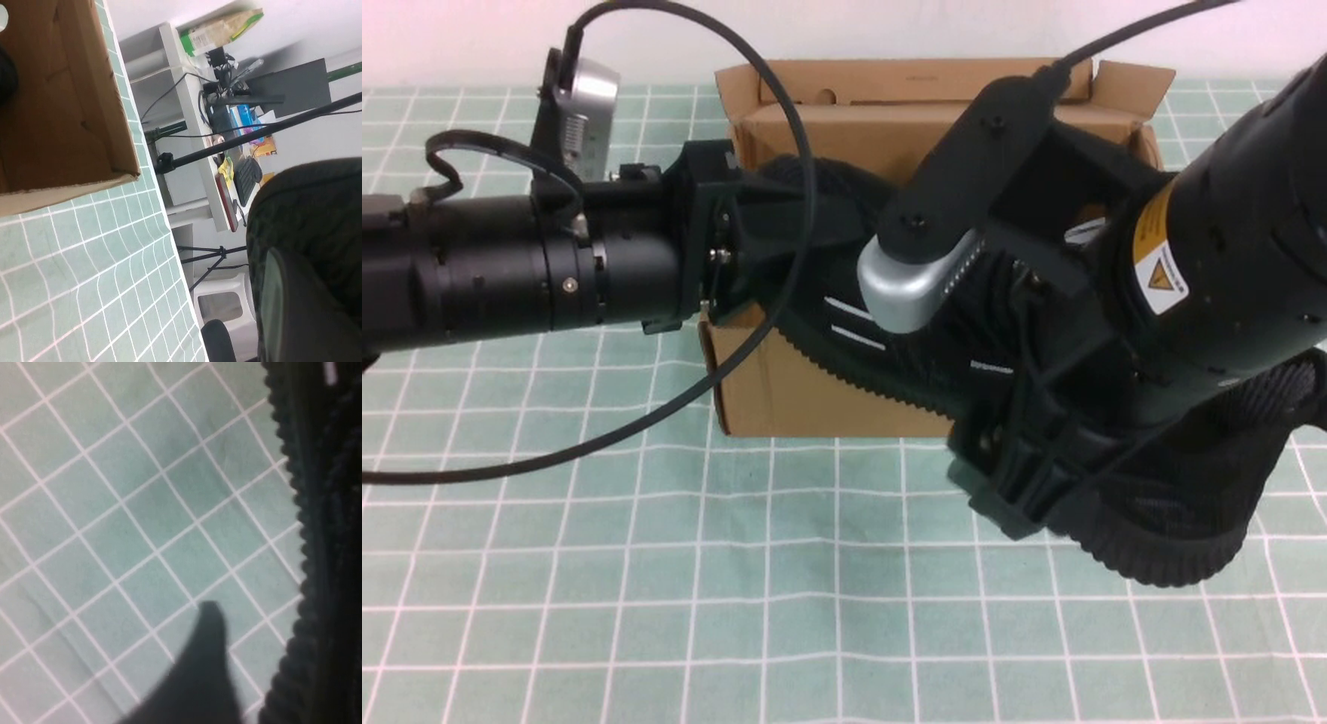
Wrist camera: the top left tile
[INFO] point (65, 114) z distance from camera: 35.9 cm.
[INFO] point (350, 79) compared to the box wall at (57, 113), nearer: The box wall at (57, 113).
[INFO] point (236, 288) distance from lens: 197.7 cm.
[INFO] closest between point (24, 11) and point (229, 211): Point (24, 11).
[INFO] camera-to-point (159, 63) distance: 110.7 cm.
